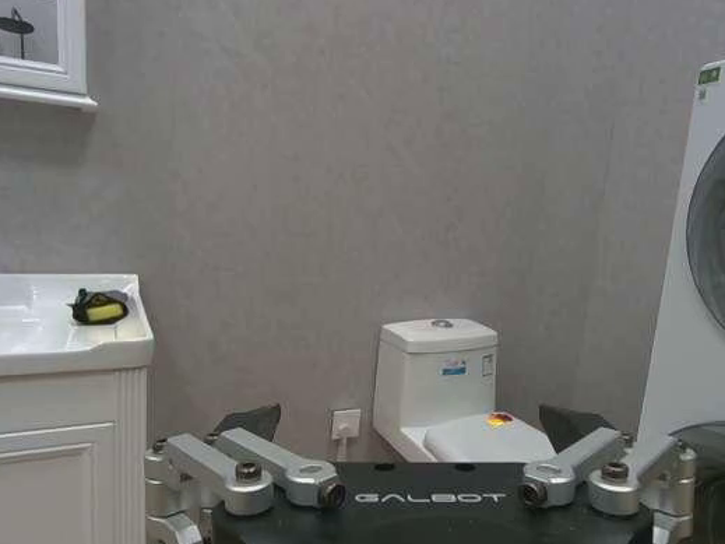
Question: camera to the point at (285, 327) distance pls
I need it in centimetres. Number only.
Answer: 109.0

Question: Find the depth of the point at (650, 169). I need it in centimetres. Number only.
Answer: 130.9

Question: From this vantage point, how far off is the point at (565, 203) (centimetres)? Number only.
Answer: 135.2

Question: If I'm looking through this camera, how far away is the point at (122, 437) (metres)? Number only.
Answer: 0.696

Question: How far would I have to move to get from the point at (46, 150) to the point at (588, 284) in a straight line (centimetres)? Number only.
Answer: 126.1

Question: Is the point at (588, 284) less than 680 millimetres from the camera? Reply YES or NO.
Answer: NO

